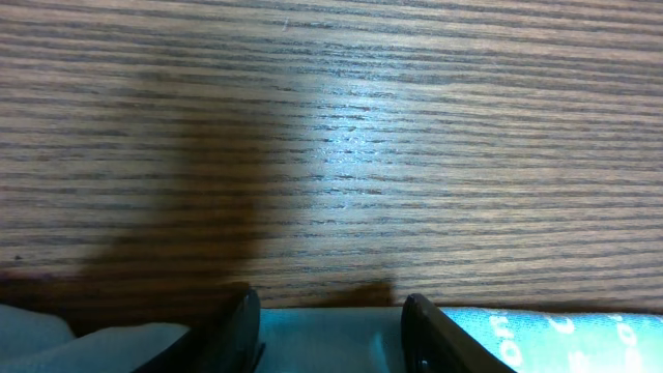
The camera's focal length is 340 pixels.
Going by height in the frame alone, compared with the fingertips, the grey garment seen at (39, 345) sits lower.
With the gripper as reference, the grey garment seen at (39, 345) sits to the left.
